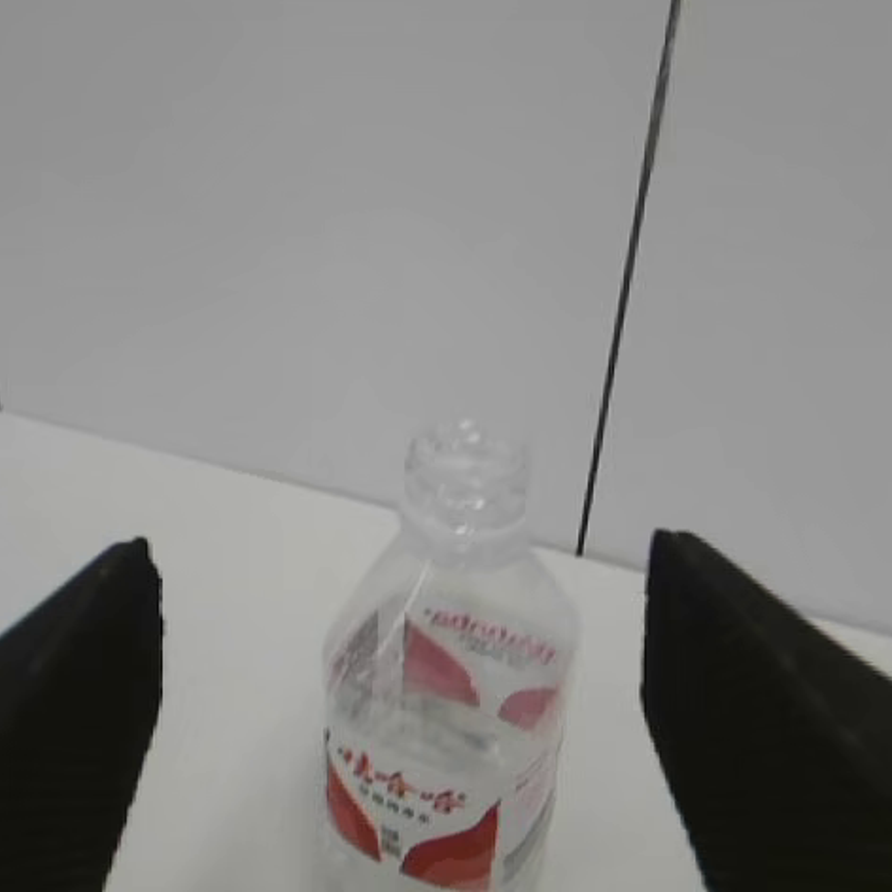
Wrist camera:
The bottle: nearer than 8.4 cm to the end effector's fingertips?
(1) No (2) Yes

1

